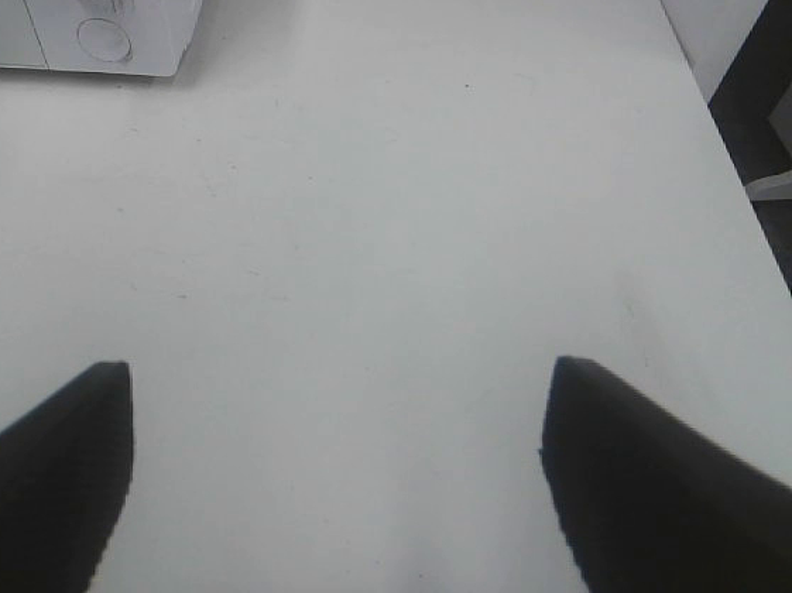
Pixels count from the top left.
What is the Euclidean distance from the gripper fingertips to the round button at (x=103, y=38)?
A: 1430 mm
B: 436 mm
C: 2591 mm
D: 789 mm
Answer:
B: 436 mm
